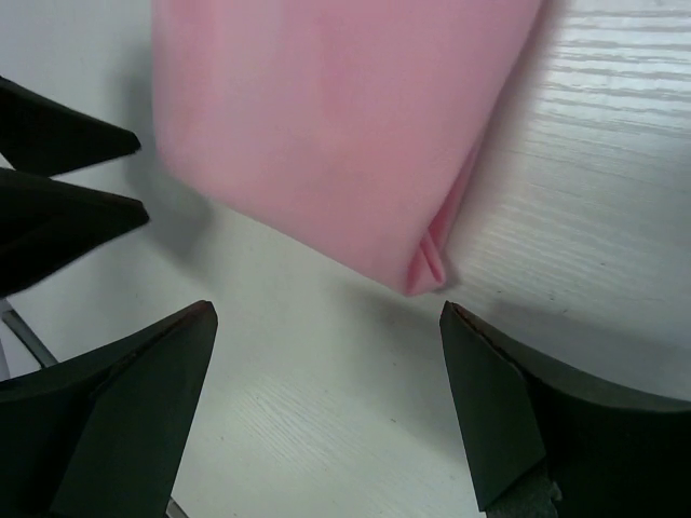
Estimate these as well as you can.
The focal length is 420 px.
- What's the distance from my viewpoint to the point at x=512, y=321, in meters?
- 0.161 m or so.
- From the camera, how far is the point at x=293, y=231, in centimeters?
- Somewhere near 19.8 cm.
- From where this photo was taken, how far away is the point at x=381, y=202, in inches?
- It's roughly 6.3 in from the lens.
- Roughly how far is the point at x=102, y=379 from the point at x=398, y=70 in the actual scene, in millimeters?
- About 132 mm.
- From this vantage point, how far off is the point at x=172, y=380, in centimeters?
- Somewhere near 11.3 cm.
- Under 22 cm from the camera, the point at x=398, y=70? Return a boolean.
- True
